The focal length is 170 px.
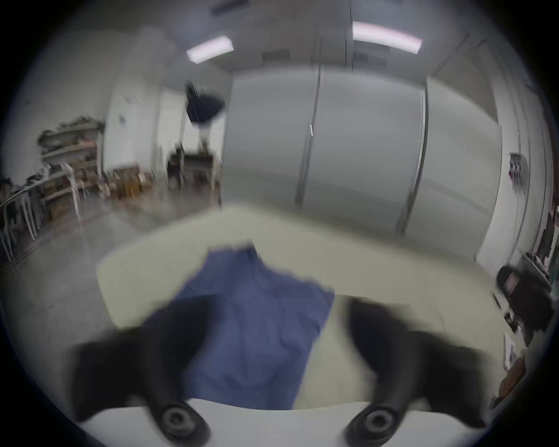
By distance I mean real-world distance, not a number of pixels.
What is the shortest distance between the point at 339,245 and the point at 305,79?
1.471 meters

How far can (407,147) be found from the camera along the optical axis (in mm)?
1032

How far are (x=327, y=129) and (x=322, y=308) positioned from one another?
4.587ft

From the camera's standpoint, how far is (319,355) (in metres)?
0.224

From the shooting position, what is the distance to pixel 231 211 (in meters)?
0.663

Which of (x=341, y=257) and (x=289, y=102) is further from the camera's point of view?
(x=289, y=102)

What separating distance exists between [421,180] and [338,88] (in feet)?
3.538

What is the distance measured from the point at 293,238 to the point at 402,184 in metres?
1.265

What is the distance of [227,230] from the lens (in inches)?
20.94

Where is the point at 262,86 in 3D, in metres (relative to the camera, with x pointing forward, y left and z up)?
(1.239, 0.168, 1.342)

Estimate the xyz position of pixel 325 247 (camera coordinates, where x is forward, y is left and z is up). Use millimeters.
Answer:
(525, -149, -76)

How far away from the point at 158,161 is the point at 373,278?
552.9 cm

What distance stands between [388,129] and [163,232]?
1.639 m

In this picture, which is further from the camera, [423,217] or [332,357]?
[423,217]

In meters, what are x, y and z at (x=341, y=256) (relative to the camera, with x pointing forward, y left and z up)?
(0.491, -0.196, -0.103)

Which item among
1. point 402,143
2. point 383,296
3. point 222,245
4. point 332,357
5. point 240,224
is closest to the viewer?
point 332,357

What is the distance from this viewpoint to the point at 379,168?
1.201 meters

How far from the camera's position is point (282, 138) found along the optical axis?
1.391m

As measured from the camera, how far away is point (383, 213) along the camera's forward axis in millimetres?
1328

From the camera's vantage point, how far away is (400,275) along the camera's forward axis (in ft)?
1.423

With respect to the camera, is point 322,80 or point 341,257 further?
point 322,80

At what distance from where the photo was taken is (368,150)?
118.3 centimetres

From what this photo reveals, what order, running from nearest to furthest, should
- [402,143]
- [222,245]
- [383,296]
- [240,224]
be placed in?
[383,296] < [222,245] < [240,224] < [402,143]
